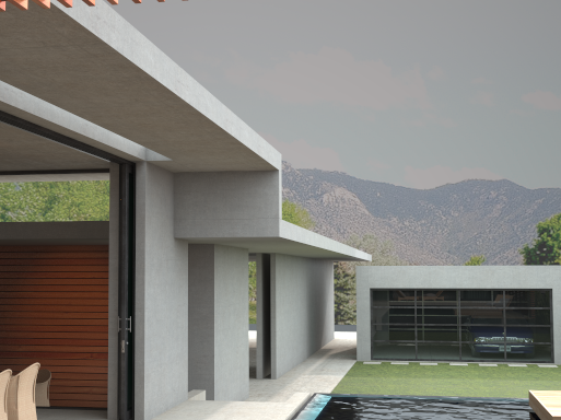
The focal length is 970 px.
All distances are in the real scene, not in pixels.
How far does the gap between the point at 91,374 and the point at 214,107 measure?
8861 millimetres

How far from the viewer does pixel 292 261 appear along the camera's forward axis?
26.2m

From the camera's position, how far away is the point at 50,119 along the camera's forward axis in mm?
8962

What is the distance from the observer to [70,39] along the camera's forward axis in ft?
19.2

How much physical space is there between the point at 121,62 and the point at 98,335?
10.9 meters

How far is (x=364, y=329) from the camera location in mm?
28665

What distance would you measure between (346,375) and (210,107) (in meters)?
16.2

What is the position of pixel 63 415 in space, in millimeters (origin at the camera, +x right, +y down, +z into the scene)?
(-2795, 2645, 12344)

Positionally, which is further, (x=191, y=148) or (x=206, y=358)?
(x=206, y=358)

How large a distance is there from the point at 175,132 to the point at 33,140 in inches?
64.9

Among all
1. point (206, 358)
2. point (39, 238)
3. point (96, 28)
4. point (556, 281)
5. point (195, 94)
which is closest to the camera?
point (96, 28)

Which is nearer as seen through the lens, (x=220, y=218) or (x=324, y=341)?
(x=220, y=218)

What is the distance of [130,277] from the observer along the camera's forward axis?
12.2 metres

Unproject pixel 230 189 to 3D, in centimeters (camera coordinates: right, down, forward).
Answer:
(-71, -28, 1342)

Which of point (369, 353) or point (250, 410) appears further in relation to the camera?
point (369, 353)

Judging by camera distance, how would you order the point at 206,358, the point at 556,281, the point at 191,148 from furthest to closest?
the point at 556,281 > the point at 206,358 > the point at 191,148

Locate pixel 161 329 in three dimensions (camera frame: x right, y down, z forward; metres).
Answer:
(-1.59, 1.59, 12.79)

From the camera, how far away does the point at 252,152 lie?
11.4 m

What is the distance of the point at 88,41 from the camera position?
5.89 m

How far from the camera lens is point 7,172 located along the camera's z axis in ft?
43.3

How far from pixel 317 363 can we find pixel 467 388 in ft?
22.2

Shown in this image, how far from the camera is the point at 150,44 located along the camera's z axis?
6947 millimetres

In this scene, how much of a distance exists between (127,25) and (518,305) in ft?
77.3
